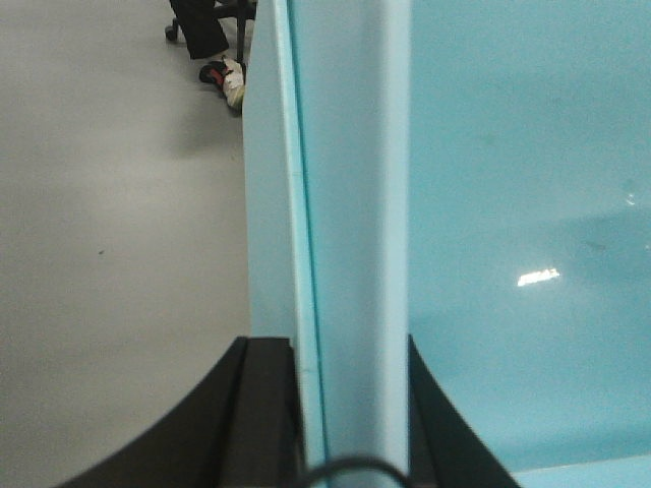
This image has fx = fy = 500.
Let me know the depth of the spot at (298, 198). Depth: 130 mm.
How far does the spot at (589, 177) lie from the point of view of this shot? The depth is 213 mm.
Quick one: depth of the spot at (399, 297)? 83 mm from the camera.
